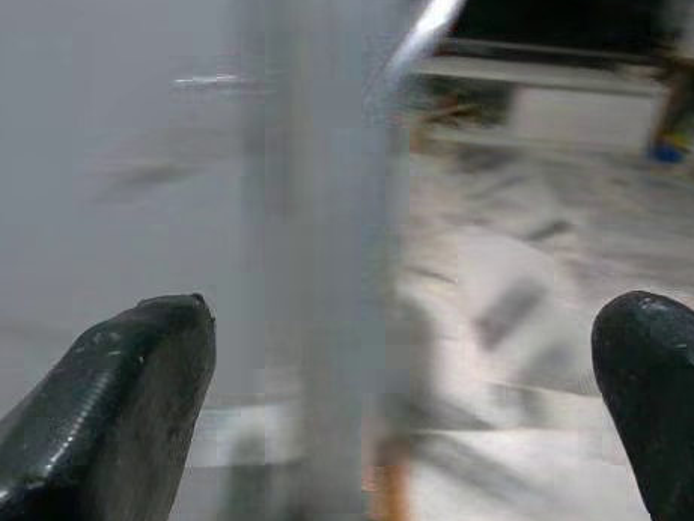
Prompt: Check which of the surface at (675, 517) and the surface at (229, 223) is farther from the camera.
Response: The surface at (229, 223)

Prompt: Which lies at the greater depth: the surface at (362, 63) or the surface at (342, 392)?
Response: The surface at (342, 392)

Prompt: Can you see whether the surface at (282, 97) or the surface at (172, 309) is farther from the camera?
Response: The surface at (282, 97)

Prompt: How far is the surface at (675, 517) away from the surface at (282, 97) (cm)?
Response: 13.1 cm

